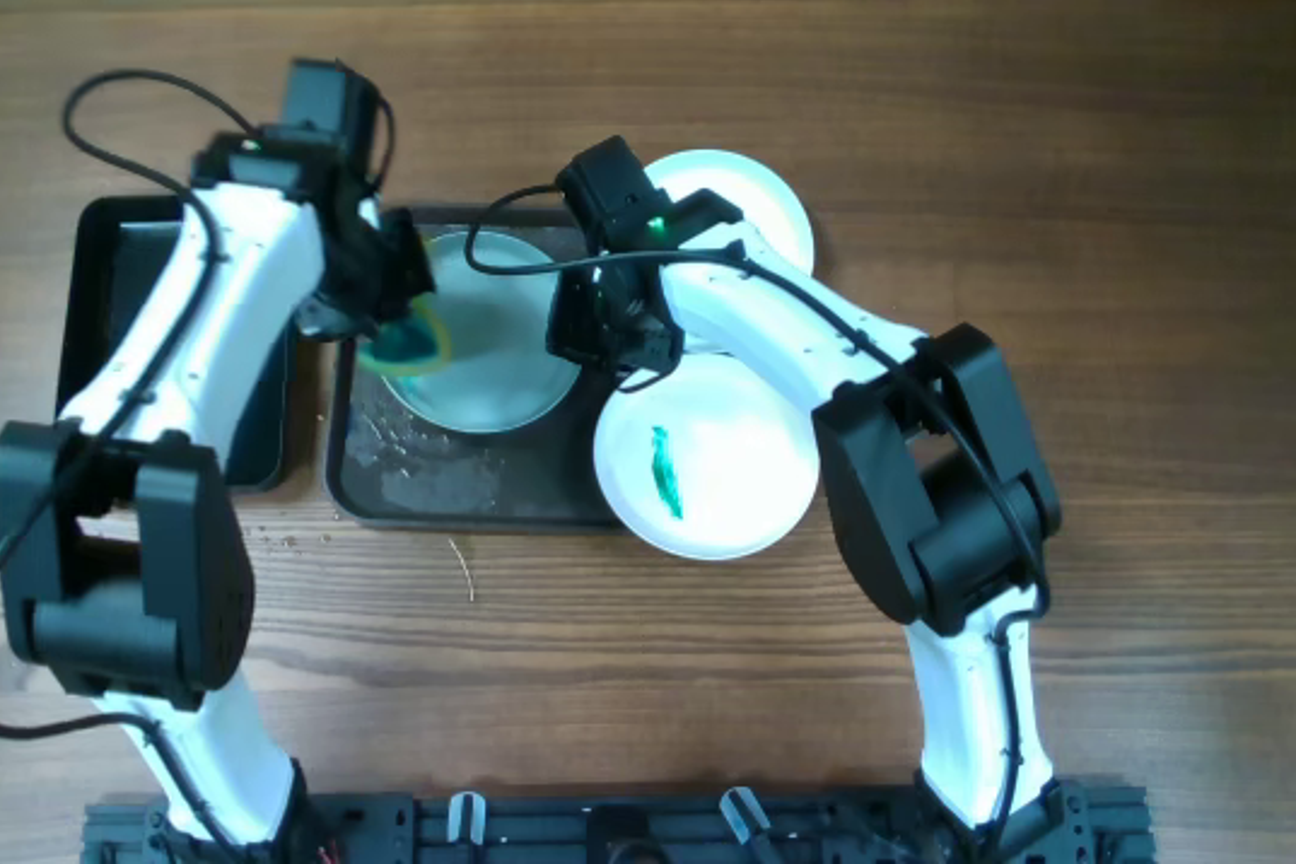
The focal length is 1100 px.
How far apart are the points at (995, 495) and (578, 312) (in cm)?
39.2
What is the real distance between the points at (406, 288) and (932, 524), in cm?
40.6
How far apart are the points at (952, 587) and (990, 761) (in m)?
0.17
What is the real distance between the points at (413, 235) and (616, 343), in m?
0.17
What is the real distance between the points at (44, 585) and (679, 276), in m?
0.38
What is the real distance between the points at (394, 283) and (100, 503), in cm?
31.6
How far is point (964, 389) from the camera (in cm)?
51.8
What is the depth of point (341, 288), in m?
0.73
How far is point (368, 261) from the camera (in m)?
0.72
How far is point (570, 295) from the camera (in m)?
0.85
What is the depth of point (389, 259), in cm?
77.0
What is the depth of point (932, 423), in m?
0.56
